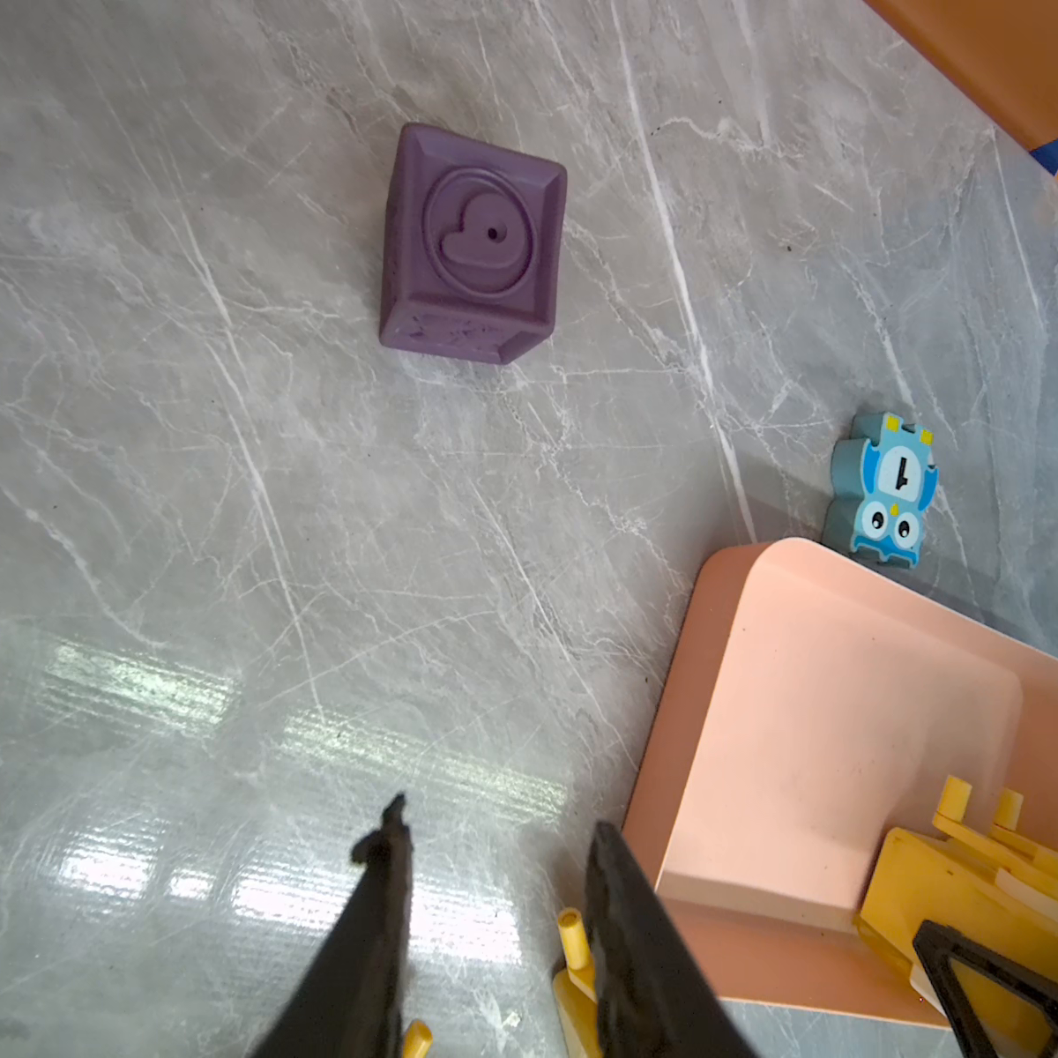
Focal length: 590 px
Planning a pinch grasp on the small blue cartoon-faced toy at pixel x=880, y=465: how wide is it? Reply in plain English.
It's about 2.2 in across.
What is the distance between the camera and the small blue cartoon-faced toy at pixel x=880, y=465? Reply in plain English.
Approximately 11.8 in.
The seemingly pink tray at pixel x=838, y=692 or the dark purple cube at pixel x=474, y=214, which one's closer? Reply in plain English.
Looks like the dark purple cube.
